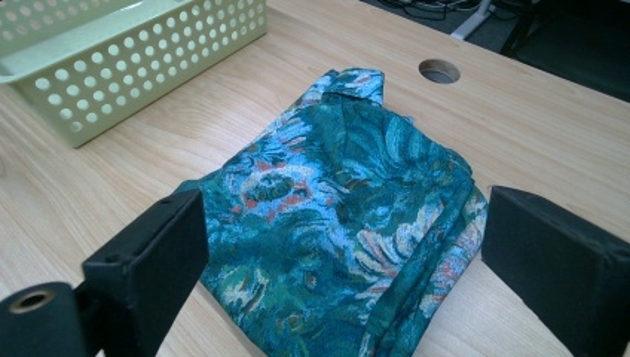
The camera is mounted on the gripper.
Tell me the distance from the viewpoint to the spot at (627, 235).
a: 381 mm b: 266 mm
b
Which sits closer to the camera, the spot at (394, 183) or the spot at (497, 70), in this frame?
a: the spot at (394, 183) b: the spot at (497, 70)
a
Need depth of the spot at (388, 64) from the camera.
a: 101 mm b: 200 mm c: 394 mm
c
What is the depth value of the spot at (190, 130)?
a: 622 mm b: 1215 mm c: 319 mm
c
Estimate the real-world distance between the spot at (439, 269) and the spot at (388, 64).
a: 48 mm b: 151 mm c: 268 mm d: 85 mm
c
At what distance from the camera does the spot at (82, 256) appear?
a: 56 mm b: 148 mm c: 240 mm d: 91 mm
c
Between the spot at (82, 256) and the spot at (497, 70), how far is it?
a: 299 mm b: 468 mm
b
